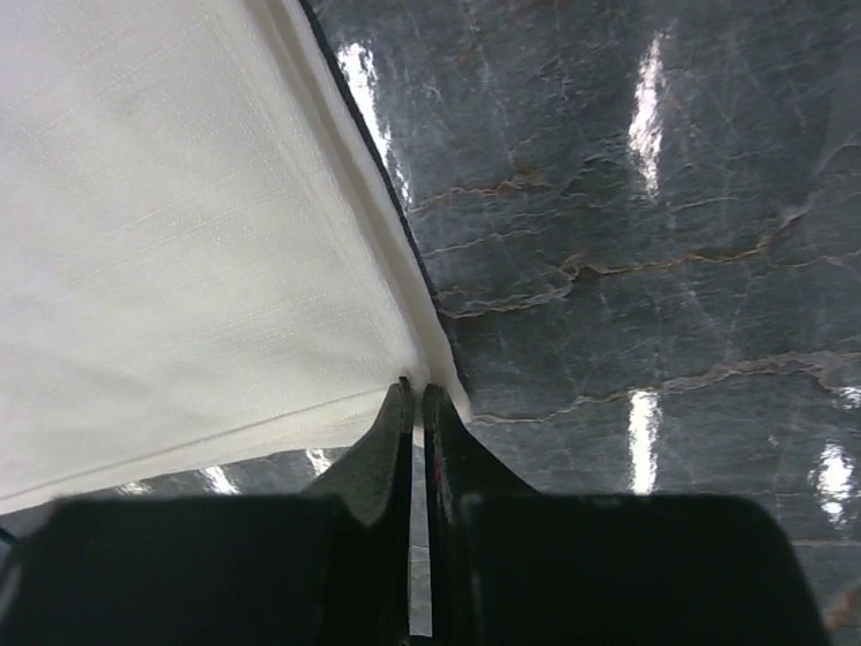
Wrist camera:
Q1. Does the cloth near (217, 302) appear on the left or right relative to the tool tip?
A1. Left, no doubt.

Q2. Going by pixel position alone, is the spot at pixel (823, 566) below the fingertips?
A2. Yes.

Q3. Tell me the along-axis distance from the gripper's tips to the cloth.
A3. Looks like 2.6 centimetres.

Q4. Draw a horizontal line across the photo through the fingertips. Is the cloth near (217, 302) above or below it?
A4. The cloth near (217, 302) appears above the fingertips in the photo.

